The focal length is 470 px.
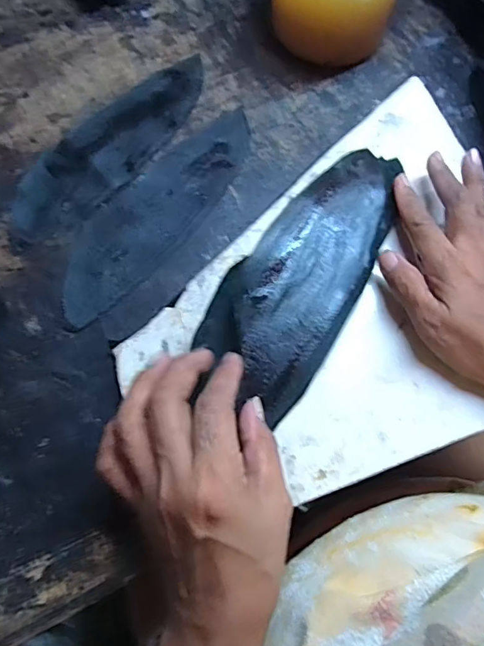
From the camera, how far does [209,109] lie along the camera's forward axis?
403 mm

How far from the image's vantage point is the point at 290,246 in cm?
30.7

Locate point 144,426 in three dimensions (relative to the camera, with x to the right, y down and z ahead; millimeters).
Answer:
(-47, 51, 241)

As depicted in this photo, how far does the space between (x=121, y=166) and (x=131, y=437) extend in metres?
0.241

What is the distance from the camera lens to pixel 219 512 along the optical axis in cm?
21.1

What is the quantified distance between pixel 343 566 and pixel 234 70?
15.75 inches

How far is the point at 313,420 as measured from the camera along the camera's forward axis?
0.295 m

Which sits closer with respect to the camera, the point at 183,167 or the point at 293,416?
the point at 293,416

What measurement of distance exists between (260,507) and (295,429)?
2.92 inches

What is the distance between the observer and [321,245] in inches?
12.17

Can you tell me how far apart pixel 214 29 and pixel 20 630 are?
484mm

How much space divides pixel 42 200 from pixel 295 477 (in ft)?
0.923

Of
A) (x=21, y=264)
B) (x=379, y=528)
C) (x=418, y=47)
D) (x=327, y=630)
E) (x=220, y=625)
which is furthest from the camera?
(x=418, y=47)

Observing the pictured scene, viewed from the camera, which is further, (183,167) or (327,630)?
(183,167)

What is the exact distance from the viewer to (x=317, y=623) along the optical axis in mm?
244

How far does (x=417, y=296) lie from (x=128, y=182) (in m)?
0.242

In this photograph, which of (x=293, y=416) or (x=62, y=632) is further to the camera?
(x=62, y=632)

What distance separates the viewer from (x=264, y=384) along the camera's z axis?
28.6 centimetres

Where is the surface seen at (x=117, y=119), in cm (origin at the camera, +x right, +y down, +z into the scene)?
(-10.4, -17.3, 40.4)

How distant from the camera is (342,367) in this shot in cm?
30.4

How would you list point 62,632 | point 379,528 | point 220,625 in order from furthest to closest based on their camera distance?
point 62,632 > point 379,528 > point 220,625

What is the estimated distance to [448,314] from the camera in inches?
10.83

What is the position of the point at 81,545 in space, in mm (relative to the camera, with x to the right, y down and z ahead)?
(-95, 134, 300)
